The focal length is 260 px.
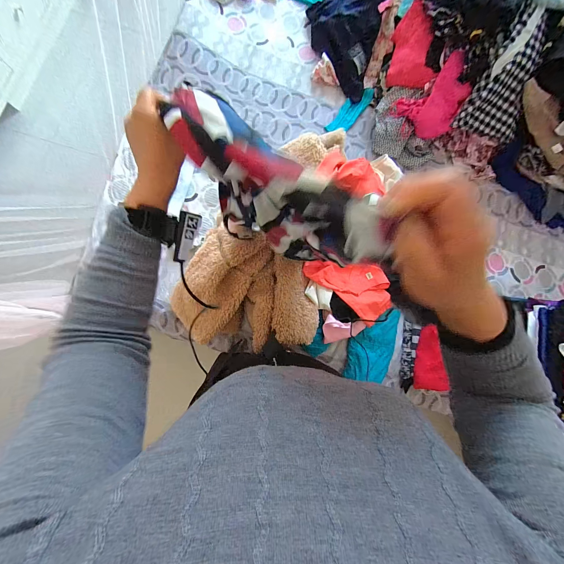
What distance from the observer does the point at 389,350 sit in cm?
86.7

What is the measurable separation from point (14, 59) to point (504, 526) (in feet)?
7.258

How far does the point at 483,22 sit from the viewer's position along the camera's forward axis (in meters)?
0.791

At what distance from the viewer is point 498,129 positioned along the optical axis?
914 millimetres

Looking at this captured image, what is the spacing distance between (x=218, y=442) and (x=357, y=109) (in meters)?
1.160

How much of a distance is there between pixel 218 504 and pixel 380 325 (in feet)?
2.569

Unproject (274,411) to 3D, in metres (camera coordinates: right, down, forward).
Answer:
(-0.005, 0.101, 0.203)

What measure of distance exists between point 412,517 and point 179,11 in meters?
1.431

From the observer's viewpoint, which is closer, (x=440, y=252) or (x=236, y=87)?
(x=440, y=252)

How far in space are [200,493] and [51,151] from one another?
2094 mm

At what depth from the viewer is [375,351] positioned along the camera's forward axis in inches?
33.62

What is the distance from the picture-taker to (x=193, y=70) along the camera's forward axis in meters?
0.921

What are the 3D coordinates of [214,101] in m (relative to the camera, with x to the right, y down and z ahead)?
(-0.084, -0.224, 0.323)

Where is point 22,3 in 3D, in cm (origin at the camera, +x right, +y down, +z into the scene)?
(-124.6, -133.7, 125.2)

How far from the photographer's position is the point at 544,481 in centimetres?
20.6

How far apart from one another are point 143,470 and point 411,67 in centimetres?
128.0

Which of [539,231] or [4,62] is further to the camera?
[4,62]

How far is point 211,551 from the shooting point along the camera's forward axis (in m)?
0.136

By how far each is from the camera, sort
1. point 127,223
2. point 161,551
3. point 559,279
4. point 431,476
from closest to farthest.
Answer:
point 161,551 < point 431,476 < point 127,223 < point 559,279

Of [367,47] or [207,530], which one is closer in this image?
[207,530]

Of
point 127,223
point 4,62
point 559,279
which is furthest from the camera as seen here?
point 4,62

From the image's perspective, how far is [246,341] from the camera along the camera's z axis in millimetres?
852

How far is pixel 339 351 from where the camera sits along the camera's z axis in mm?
874
